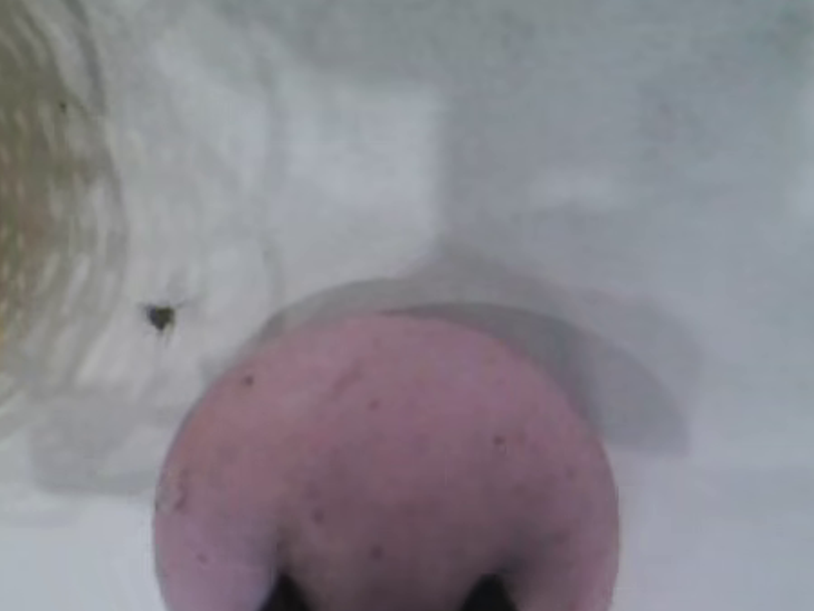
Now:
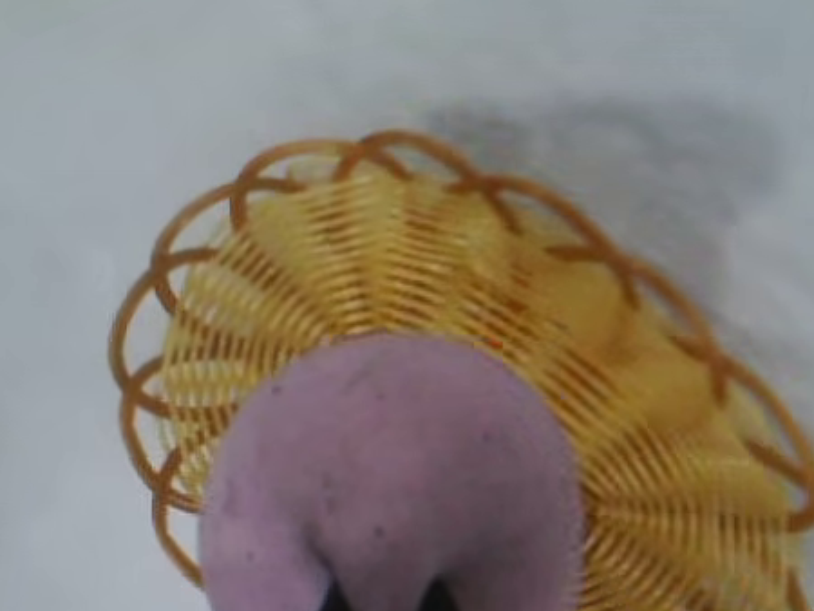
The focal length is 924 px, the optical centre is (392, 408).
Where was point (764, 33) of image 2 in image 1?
out of view
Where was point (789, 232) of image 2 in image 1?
out of view
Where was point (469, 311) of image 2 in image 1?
out of view
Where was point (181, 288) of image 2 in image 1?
out of view
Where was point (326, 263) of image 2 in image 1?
out of view
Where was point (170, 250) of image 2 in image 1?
out of view
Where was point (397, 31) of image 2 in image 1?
out of view
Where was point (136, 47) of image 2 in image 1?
out of view
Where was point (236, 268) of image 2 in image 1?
out of view
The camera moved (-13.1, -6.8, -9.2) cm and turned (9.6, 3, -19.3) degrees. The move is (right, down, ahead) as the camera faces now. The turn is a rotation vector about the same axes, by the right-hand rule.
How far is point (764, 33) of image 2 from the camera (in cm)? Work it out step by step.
Same point in image 1: out of view, so can't triangulate
Estimated depth: about 21.3 cm
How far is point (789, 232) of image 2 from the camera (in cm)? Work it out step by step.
Same point in image 1: out of view, so can't triangulate
Estimated depth: about 21.6 cm
